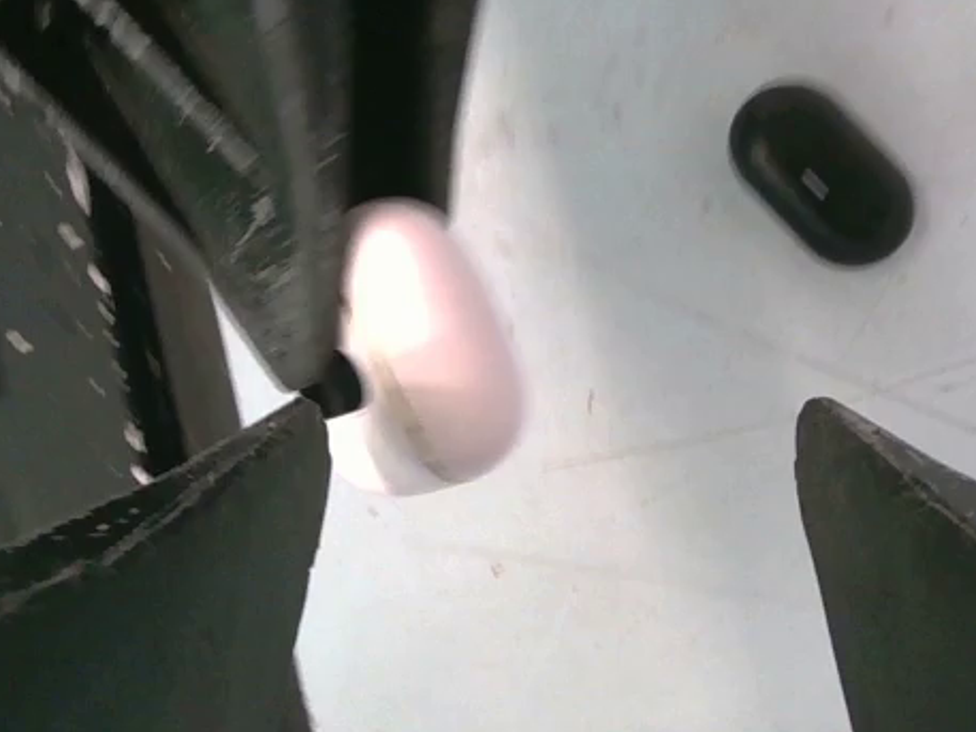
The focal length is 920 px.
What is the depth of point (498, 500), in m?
0.303
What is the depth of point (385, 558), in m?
0.302
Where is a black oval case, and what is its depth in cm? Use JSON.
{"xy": [810, 158], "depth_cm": 28.4}
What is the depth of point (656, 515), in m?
0.303
